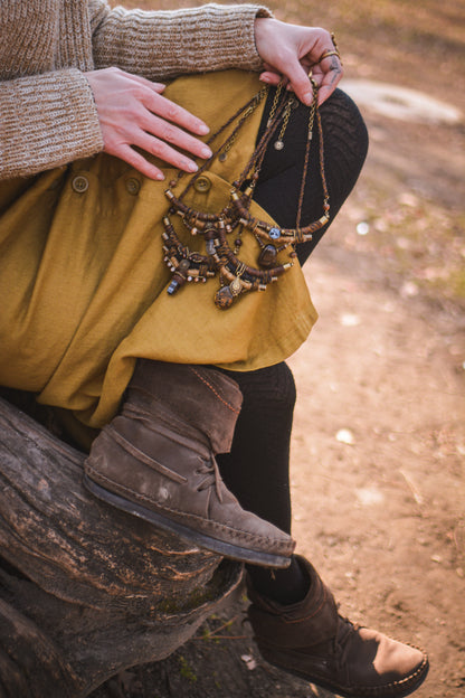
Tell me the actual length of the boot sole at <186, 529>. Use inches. ~9.7 inches
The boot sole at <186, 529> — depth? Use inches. ~38.9 inches
